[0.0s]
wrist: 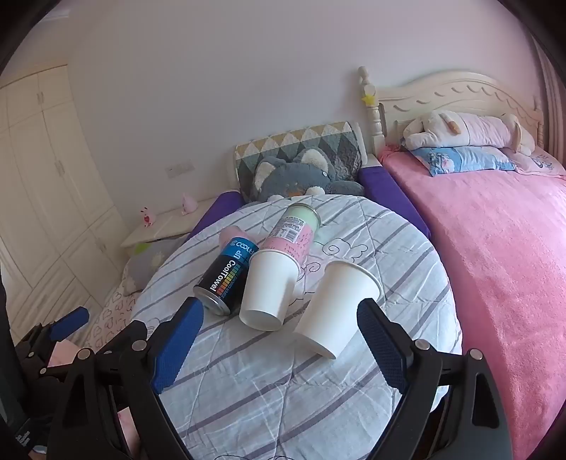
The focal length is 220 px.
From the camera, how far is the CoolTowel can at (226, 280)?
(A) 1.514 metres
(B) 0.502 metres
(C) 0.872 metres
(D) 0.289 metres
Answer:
D
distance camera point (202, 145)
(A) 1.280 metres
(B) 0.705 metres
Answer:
A
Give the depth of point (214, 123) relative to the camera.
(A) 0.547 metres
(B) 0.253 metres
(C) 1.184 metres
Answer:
C
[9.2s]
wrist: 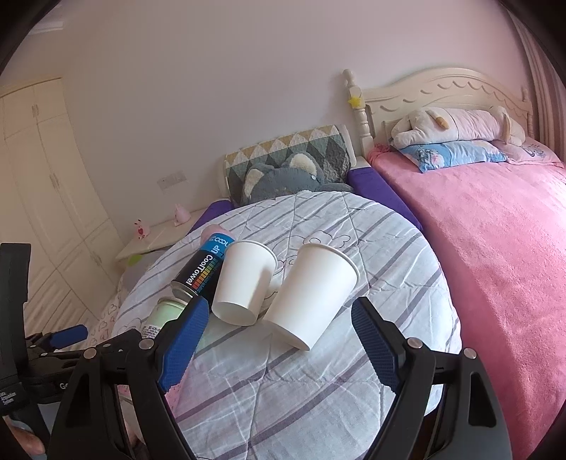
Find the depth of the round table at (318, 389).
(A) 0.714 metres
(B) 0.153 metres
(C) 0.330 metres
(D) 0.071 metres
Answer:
B
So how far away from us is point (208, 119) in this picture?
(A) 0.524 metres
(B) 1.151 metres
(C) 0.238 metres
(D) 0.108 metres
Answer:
B
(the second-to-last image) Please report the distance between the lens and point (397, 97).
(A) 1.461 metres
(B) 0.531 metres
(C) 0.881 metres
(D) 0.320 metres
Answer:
C
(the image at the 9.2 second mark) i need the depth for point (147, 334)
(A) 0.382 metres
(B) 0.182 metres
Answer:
B
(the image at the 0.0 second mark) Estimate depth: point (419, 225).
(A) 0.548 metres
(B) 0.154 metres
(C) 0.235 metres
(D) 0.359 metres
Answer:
A
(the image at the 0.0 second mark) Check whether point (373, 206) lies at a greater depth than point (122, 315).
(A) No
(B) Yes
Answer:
A
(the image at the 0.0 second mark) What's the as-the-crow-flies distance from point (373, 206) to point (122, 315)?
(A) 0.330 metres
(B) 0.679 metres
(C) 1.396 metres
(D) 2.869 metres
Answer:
C
